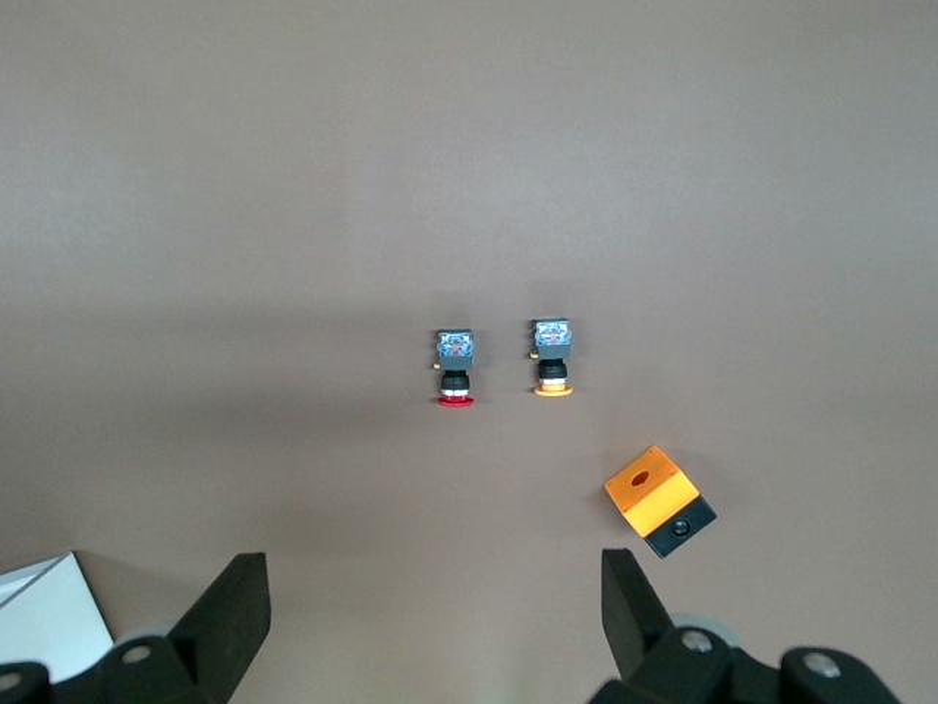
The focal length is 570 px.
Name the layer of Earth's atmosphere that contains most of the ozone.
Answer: Most of the ozone is in the stratosphere.
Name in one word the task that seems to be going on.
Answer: Grasping
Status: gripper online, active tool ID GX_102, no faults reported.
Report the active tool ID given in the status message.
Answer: The active tool ID is GX_102.
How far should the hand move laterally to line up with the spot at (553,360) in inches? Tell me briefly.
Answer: Maybe 4 in to the right.
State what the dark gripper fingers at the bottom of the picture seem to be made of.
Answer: They seem to be made of black plastic.
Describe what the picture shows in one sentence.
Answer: Two small push-button-like parts, one with a red end and one with a yellow end, lie on a plain grey-beige surface near an orange and black block, with a white object at the lower left and black gripper fingers at the bottom.
